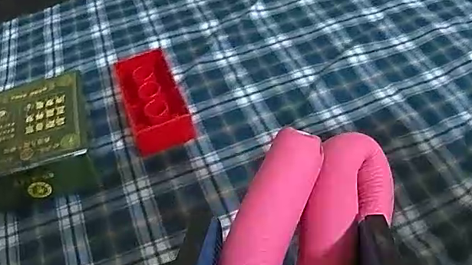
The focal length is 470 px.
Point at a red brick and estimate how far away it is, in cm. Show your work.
Position in the image: (154, 101)
Edge pixels: (123, 112), (181, 92)
Size in pixels = √((181 - 123)² + (112 - 92)²) = 61 px
Actual size ≈ 3.4 cm
Distance from the camera = focal length · actual size / size in pixels = 470 · 3.4 / 61 = 26.2 cm
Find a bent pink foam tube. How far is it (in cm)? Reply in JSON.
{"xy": [299, 259], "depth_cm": 11.7}
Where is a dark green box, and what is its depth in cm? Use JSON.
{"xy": [35, 144], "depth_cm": 21.3}
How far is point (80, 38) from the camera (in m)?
0.33
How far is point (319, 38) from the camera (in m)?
0.32
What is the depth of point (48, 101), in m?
0.23
